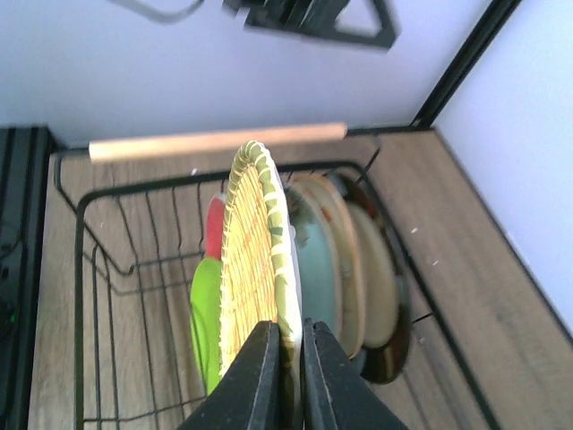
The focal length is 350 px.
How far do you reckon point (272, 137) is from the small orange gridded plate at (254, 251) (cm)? 20.0
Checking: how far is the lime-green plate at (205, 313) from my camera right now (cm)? 40.7
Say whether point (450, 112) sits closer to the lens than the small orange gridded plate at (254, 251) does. no
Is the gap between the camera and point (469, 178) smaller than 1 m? yes
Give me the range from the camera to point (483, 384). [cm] 45.8
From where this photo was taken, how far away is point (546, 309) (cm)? 54.4
